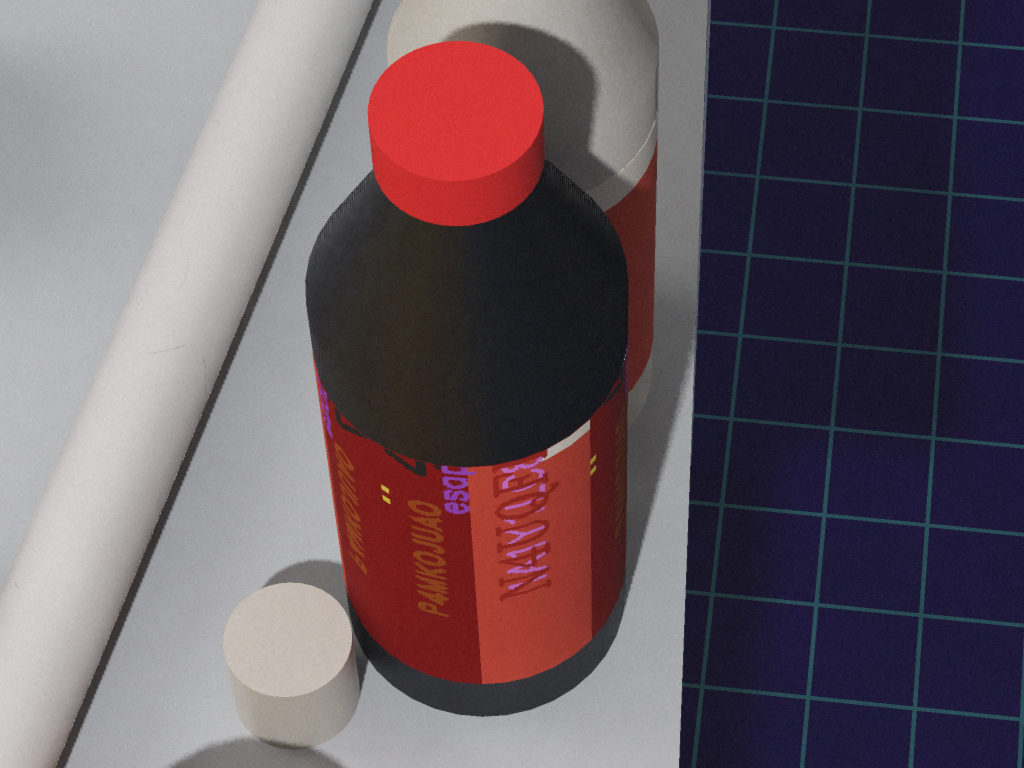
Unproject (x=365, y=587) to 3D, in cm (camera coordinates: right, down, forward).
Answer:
(-3.0, 4.1, 65.0)

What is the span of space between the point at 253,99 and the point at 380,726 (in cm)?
15.1

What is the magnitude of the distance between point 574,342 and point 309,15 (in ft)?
0.640

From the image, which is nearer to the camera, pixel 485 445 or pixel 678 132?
pixel 485 445

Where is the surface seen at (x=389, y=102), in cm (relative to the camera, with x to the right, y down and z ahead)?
(-2.1, -4.8, 54.9)

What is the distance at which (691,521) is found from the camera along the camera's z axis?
5.834 feet

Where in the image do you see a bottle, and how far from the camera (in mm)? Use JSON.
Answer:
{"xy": [473, 392], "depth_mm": 573}

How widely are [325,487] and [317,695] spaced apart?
0.066 meters

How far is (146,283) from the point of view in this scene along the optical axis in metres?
0.708

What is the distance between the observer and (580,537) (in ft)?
2.058

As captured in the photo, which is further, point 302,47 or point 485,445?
point 302,47

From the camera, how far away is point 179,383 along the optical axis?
695 millimetres

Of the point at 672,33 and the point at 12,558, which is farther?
the point at 672,33

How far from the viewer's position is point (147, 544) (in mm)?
689

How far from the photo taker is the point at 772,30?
196.3cm

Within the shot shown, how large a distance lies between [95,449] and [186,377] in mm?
27

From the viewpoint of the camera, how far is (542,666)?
26.02 inches

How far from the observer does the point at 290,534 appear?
0.699m
